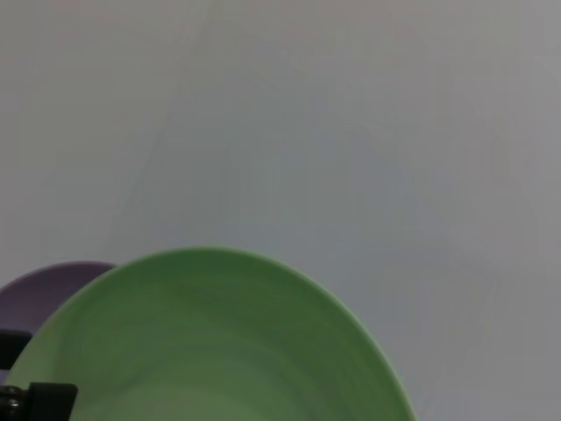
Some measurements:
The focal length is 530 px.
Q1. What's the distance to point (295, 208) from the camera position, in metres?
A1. Estimated at 0.579 metres.

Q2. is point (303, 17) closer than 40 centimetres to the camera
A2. no

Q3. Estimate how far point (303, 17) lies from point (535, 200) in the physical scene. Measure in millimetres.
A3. My estimate is 332 millimetres.

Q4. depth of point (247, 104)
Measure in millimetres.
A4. The depth is 620 millimetres.

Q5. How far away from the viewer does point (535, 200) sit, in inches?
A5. It's 21.1 inches away.

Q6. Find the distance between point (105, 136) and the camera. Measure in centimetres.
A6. 63.6 centimetres or so.

